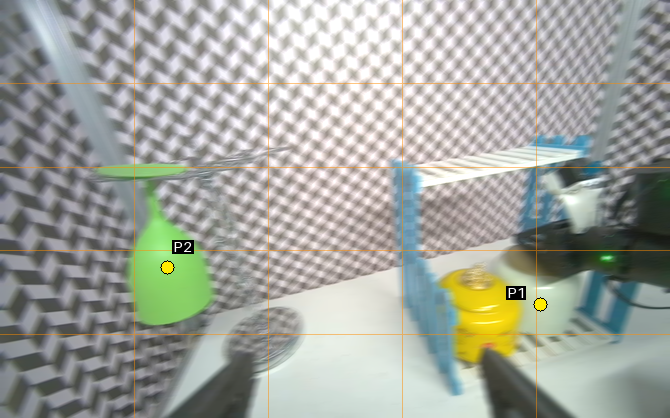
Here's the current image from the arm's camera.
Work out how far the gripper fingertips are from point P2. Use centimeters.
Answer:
about 29.7 centimetres
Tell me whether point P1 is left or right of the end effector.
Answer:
right
